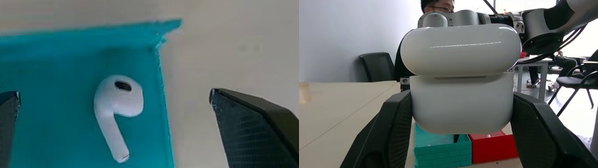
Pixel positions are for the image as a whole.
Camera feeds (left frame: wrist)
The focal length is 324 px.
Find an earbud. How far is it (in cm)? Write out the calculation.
Location: (117, 101)
Opposite edges: (107, 143), (126, 76)
Span in pixels = √((126 - 107)² + (143 - 76)²) = 70 px
Actual span ≈ 2.6 cm
Distance from the camera = focal length × actual span / span in pixels = 324 × 2.6 / 70 = 12.0 cm
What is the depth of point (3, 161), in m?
0.084
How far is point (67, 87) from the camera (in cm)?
12.3
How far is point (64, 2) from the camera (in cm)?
13.1
